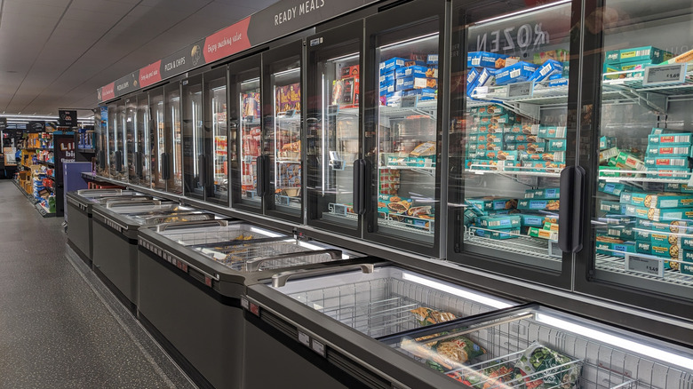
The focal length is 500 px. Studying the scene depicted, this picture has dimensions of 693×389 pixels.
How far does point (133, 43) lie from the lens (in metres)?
8.02

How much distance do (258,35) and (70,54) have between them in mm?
7328

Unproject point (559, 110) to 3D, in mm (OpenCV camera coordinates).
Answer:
(897, -354, 2104)

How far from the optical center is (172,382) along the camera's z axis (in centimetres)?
328

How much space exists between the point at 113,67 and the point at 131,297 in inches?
300

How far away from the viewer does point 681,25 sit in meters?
1.70

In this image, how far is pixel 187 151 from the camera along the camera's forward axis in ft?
15.7

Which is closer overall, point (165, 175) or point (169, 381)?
point (169, 381)

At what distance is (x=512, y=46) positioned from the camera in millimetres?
2064

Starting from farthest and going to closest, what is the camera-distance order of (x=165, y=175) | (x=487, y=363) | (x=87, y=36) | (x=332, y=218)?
(x=87, y=36) > (x=165, y=175) > (x=332, y=218) > (x=487, y=363)

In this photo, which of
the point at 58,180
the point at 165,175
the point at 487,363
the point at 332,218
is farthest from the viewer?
the point at 58,180

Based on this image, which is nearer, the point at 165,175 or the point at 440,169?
the point at 440,169

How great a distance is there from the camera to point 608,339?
1734mm

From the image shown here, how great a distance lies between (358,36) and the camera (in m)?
2.53

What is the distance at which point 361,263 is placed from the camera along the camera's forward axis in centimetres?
263

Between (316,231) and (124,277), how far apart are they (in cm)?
247

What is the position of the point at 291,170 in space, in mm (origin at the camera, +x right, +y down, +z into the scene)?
(-401, -173, 3664)

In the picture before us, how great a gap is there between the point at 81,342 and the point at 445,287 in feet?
10.1

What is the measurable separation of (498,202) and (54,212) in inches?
458

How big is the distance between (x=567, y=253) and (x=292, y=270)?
1316mm

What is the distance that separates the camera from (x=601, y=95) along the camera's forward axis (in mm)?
1556

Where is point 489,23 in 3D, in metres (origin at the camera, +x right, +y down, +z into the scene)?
(0.56, -0.68, 1.98)

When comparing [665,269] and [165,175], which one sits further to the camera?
[165,175]
